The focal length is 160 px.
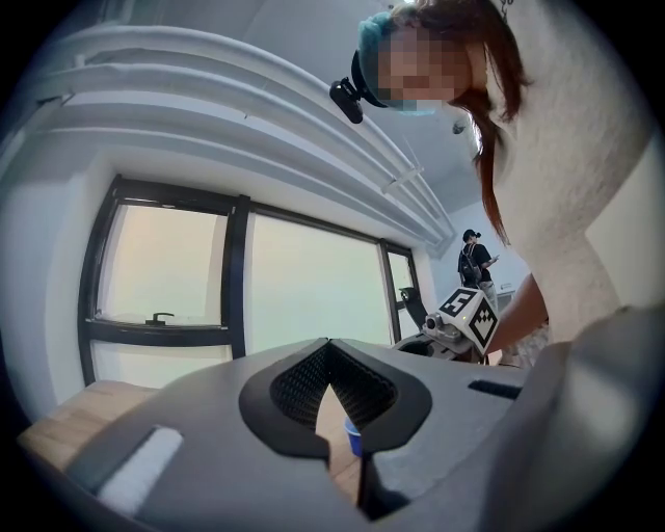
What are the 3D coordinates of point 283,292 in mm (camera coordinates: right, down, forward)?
(-353, 207, 1094)

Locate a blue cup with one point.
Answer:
(353, 437)

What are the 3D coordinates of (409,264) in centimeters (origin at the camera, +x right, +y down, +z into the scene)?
(127.0, 1.1, 241.5)

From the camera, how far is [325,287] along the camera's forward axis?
1.335 metres

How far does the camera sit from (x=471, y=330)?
15.4 centimetres

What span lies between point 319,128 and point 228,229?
0.850 metres

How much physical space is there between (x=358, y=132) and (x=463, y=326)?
110.2cm

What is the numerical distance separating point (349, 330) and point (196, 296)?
3.977 feet

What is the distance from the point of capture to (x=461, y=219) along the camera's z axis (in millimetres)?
2475

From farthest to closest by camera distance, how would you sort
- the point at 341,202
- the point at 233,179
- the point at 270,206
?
the point at 341,202, the point at 270,206, the point at 233,179

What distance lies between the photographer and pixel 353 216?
1.427m

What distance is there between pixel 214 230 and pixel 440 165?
138.64 inches

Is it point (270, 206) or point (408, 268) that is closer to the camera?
point (270, 206)

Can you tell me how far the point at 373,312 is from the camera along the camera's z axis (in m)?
1.637

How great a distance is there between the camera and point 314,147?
904 mm

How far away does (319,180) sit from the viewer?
45.12 inches

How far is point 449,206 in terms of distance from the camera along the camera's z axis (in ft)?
8.714

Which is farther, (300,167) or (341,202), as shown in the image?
(341,202)
